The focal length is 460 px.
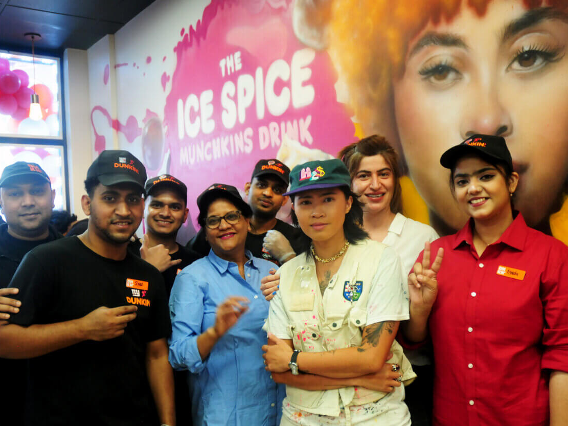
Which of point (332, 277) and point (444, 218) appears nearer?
point (332, 277)

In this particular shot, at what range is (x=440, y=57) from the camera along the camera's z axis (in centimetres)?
225

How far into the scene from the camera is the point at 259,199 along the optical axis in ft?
9.28

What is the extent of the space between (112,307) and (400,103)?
1739 millimetres

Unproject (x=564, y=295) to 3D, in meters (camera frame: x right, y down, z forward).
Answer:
(0.93, 0.27, 1.51)

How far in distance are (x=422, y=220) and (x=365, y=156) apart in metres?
0.46

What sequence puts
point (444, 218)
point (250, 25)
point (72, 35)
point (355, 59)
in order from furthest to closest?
point (72, 35), point (250, 25), point (355, 59), point (444, 218)

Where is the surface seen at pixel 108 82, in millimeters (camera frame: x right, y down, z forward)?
(-2299, -1711, 6017)

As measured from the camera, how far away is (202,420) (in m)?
1.92

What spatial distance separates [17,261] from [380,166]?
1.86 m

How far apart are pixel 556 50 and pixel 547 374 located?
1.25 metres

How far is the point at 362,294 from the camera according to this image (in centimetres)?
162

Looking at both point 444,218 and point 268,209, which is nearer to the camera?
point 444,218

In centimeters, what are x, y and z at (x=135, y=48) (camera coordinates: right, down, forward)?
(-174, -193, 540)

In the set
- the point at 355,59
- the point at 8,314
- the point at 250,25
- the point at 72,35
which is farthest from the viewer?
the point at 72,35

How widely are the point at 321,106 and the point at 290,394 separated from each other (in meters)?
1.88

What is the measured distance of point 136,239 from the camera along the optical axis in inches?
124

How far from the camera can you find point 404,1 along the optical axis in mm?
2407

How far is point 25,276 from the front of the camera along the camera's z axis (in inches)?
64.7

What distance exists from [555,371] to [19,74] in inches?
278

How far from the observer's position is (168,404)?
76.2 inches

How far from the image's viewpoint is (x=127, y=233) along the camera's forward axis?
1825mm

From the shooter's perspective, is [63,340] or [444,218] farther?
[444,218]
